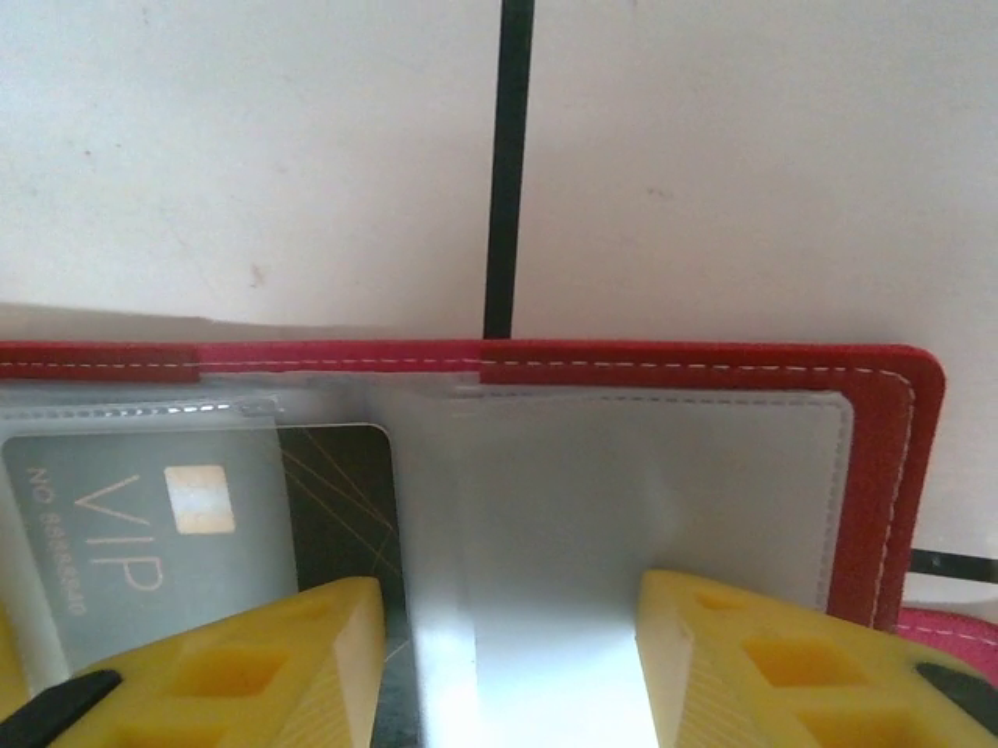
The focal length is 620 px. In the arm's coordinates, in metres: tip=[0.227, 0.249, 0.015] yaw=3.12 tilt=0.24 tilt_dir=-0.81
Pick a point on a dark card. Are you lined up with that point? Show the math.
Dark card: at (141, 530)
Going straight down, the gripper lands at: (512, 604)
Offset right in the image ~ -0.056 m
Offset up in the image ~ 0.012 m
Image right, in the arm's axes = (cos(yaw), sin(yaw)) = (cos(3.12), sin(3.12)) = (-1.000, 0.022)
Image up, in the arm's axes = (-sin(yaw), cos(yaw)) = (-0.022, -1.000)
Move = offset right * image right + offset up * image up = -0.056 * (-1.000, 0.022) + 0.012 * (-0.022, -1.000) = (0.056, -0.013) m
Target = tip + move = (0.227, 0.249) + (0.056, -0.013) = (0.283, 0.236) m
Length of the move = sqrt(0.056**2 + (-0.013)**2) = 0.057 m
Lined up (within 0.02 m)? 0.057 >= 0.02, so no
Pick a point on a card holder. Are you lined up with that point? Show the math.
Card holder: at (889, 468)
Going straight down, the gripper lands at: (512, 604)
Offset right in the image ~ 0.050 m
Offset up in the image ~ 0.024 m
Image right, in the arm's axes = (cos(yaw), sin(yaw)) = (cos(3.12), sin(3.12)) = (-1.000, 0.022)
Image up, in the arm's axes = (-sin(yaw), cos(yaw)) = (-0.022, -1.000)
Move = offset right * image right + offset up * image up = 0.050 * (-1.000, 0.022) + 0.024 * (-0.022, -1.000) = (-0.051, -0.023) m
Target = tip + move = (0.227, 0.249) + (-0.051, -0.023) = (0.176, 0.226) m
Length of the move = sqrt((-0.051)**2 + (-0.023)**2) = 0.056 m
Lined up (within 0.02 m)? 0.056 >= 0.02, so no
